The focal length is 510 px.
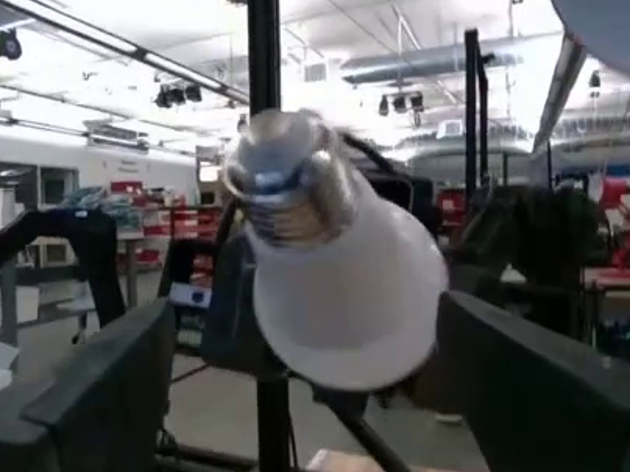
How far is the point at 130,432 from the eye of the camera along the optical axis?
0.255 feet

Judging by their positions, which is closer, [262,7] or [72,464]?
[72,464]

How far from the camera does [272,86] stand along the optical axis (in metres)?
0.70

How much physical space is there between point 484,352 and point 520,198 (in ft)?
1.35

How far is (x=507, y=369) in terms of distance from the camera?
3.34 inches

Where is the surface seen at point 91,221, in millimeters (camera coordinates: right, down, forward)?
(-355, -22, 765)

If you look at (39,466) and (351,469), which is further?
(351,469)

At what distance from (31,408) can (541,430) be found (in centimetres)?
7.0

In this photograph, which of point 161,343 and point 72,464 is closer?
point 72,464

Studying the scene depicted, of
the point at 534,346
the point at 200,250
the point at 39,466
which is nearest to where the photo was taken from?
the point at 39,466

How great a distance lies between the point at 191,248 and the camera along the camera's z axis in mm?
250

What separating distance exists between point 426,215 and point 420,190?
17 millimetres

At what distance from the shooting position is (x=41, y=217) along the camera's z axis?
2.333ft

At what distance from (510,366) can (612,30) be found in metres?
0.17

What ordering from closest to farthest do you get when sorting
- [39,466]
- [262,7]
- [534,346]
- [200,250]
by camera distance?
[39,466] < [534,346] < [200,250] < [262,7]

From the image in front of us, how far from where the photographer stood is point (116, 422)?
2.83 inches

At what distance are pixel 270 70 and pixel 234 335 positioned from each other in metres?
0.55

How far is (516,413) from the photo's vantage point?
0.273ft

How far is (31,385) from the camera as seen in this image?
0.206ft

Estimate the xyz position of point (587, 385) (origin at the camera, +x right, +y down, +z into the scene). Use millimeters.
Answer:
(36, 20, 71)

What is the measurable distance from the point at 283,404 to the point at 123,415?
68.6 centimetres

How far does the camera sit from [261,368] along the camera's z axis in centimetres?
20.9

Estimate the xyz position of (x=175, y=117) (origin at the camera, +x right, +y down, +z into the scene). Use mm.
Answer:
(-1639, -1385, 5754)
